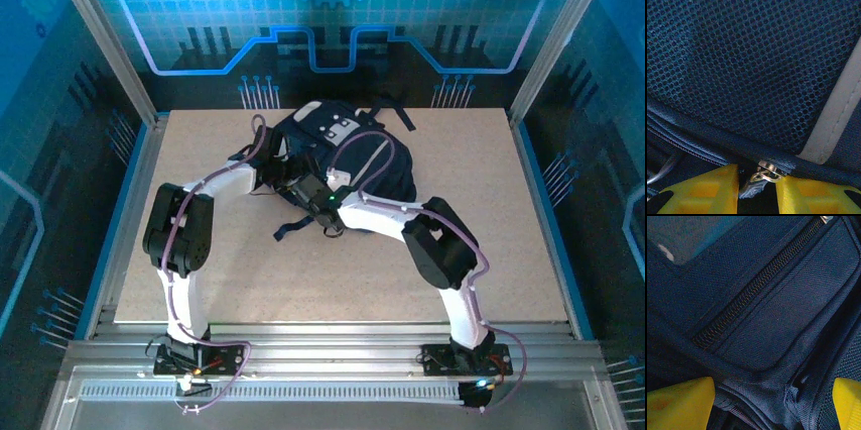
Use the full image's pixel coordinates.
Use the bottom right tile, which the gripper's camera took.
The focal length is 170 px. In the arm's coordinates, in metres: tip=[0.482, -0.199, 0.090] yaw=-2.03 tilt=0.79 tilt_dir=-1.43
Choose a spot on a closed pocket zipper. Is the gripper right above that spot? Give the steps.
Closed pocket zipper: pixel (752, 291)
Spot straight below the gripper: (759, 379)
Error right in the image: about -0.004 m
Error up in the image: about 0.051 m
Image right, in the arm's axes = (cos(yaw), sin(yaw)) = (cos(-2.03), sin(-2.03)) = (-0.443, -0.896)
Image up, in the arm's axes = (-sin(yaw), cos(yaw)) = (0.896, -0.443)
Move = error right * image right + error up * image up = -0.004 * (-0.443, -0.896) + 0.051 * (0.896, -0.443) = (0.047, -0.019) m
New position = tip + move = (0.482, -0.199) + (0.047, -0.019) = (0.529, -0.218) m
Distance to move = sqrt(0.047^2 + (-0.019)^2) = 0.051 m
Lined up (within 0.02 m)? 0.051 >= 0.02, so no
